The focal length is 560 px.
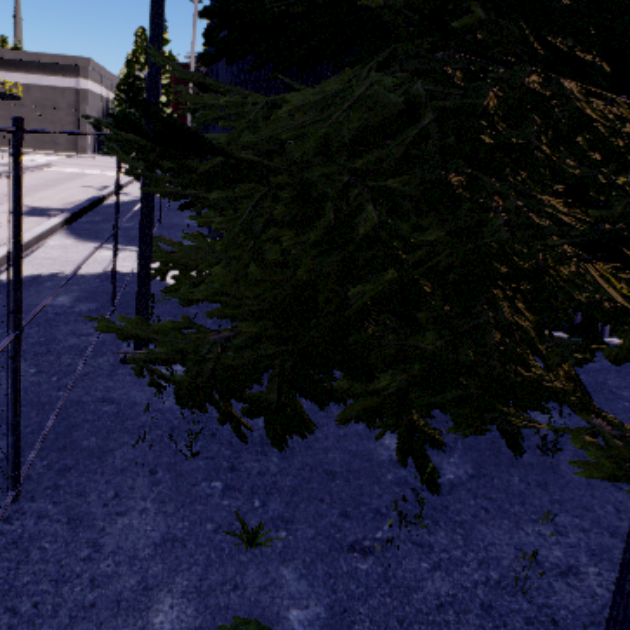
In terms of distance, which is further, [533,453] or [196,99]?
[196,99]

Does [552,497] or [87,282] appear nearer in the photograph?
[552,497]

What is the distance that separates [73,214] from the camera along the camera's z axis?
18428mm

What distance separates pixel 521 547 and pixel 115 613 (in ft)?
10.9

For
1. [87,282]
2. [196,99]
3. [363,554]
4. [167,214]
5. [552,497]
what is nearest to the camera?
[363,554]

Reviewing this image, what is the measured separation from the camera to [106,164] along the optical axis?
50752mm

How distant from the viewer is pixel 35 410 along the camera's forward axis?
6006mm

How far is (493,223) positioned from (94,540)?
4.10 meters

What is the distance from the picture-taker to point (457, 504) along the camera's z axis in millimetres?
5633

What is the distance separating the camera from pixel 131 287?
36.2ft

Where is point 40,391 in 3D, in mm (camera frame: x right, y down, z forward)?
(-3309, 897, 6429)

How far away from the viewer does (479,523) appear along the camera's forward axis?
5413 millimetres

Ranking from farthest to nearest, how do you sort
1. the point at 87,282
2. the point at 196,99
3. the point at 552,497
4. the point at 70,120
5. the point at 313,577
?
the point at 70,120 → the point at 87,282 → the point at 196,99 → the point at 552,497 → the point at 313,577

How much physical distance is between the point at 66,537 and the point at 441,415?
463 cm

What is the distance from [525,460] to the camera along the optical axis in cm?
661

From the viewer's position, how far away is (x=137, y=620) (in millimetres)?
3788

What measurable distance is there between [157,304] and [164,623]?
702 centimetres

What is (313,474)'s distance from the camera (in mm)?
5704

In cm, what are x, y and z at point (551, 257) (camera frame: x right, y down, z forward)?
(193, -52, 493)

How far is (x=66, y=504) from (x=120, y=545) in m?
0.70

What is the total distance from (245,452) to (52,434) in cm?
200

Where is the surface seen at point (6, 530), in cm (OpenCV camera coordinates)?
(-244, 167, 429)

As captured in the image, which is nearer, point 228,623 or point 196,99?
point 228,623
